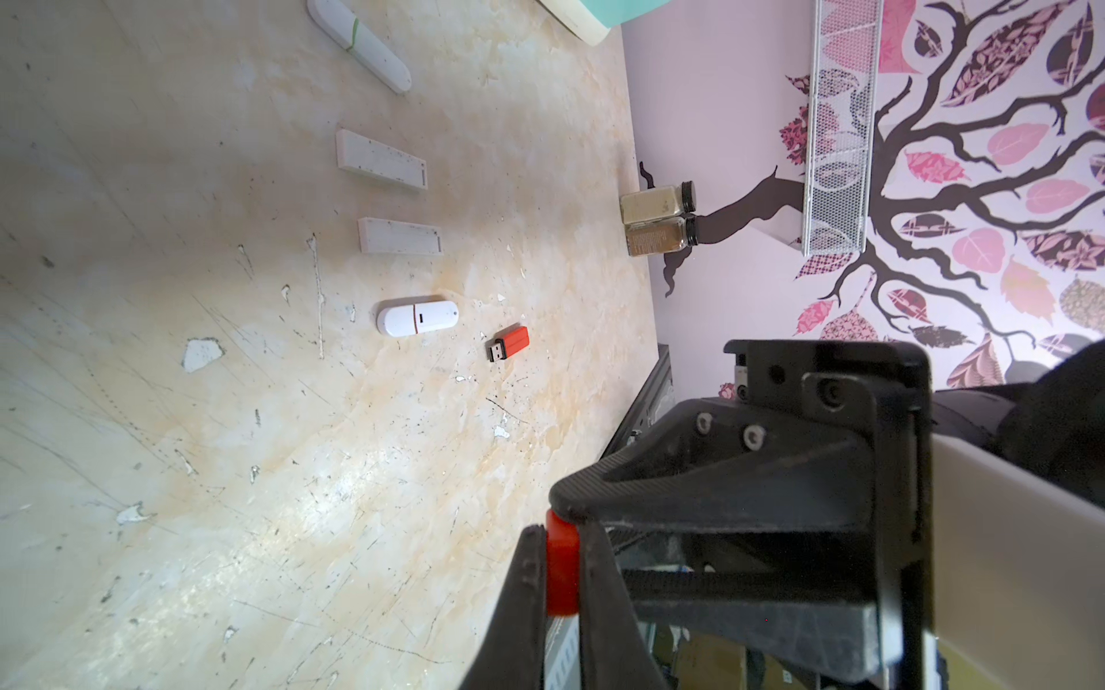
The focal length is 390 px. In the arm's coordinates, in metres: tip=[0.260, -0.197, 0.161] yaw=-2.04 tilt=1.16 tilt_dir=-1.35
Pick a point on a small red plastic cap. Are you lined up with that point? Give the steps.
Small red plastic cap: pixel (561, 544)
Going straight down, the gripper lands at: (257, 484)
Error right in the image ≈ -0.009 m (measured in the arm's xy plane; from this camera angle, the point appears right of the landing spot)
Error up in the image ≈ 0.004 m
Image right, in the arm's axes = (cos(yaw), sin(yaw)) = (cos(-2.04), sin(-2.04)) = (-0.452, -0.892)
Image up, in the arm's axes = (-sin(yaw), cos(yaw)) = (0.892, -0.452)
Move = error right * image right + error up * image up = -0.009 * (-0.452, -0.892) + 0.004 * (0.892, -0.452) = (0.008, 0.006) m
Goal = tip + move = (0.260, -0.197) + (0.008, 0.006) = (0.268, -0.191) m
Distance to move = sqrt(0.008^2 + 0.006^2) = 0.010 m
Lined up (within 0.02 m)? 0.010 < 0.02, so yes
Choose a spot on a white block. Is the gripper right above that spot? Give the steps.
White block: pixel (370, 159)
Going straight down, the gripper lands at: (257, 484)
Error right in the image ≈ 0.033 m
Error up in the image ≈ 0.157 m
Image right, in the arm's axes = (cos(yaw), sin(yaw)) = (cos(-2.04), sin(-2.04)) = (-0.452, -0.892)
Image up, in the arm's axes = (-sin(yaw), cos(yaw)) = (0.892, -0.452)
Move = error right * image right + error up * image up = 0.033 * (-0.452, -0.892) + 0.157 * (0.892, -0.452) = (0.125, -0.100) m
Goal = tip + move = (0.260, -0.197) + (0.125, -0.100) = (0.385, -0.297) m
Distance to move = sqrt(0.125^2 + (-0.100)^2) = 0.160 m
Lined up (within 0.02 m)? 0.160 >= 0.02, so no
